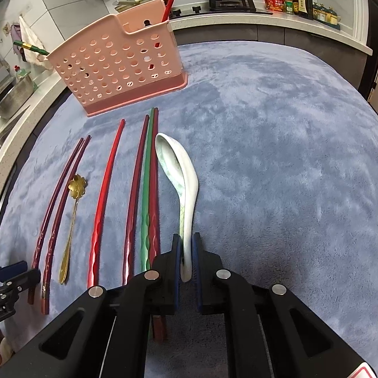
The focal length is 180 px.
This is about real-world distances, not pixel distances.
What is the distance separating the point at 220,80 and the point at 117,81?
0.144 meters

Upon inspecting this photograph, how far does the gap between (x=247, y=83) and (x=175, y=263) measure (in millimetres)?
225

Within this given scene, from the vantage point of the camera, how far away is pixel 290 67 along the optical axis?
0.211 meters

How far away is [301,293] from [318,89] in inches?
9.80

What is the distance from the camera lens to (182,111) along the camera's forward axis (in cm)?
19.6

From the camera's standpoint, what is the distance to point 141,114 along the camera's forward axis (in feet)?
0.710

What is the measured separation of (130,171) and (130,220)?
0.174ft

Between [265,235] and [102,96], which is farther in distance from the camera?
[102,96]

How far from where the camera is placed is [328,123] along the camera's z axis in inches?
5.64

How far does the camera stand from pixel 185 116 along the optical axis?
19.1 cm

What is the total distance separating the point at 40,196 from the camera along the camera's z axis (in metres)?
0.194

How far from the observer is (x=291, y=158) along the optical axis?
136mm

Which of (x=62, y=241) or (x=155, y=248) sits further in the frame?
(x=62, y=241)

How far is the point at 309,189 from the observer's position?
0.121 metres

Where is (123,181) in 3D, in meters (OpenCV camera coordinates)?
(-0.063, -0.007, 0.167)

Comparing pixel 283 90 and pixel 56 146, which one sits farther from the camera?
pixel 56 146

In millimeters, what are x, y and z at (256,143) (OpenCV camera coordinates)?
(61, -42, 151)
